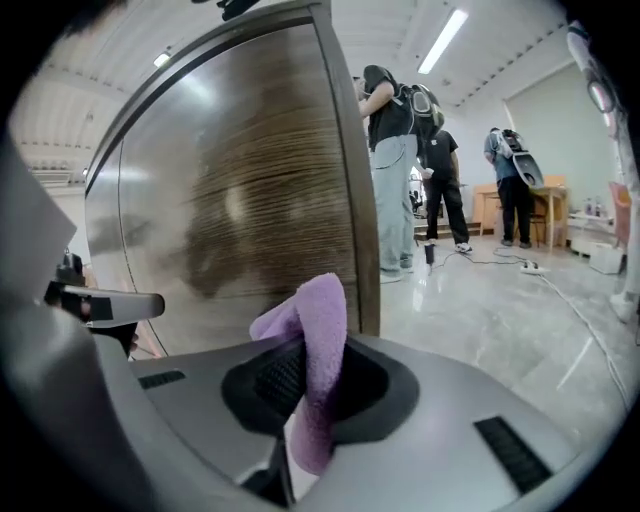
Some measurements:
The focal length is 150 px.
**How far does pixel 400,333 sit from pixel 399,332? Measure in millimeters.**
Somewhere around 8mm.

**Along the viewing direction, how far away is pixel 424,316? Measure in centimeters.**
57.6cm or so.

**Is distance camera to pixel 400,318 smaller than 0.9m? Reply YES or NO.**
YES

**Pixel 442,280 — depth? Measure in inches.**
Pixel 442,280 sits about 32.9in away.

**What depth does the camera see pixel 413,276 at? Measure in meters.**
It's roughly 0.986m from the lens.

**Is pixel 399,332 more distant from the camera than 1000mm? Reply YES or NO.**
NO

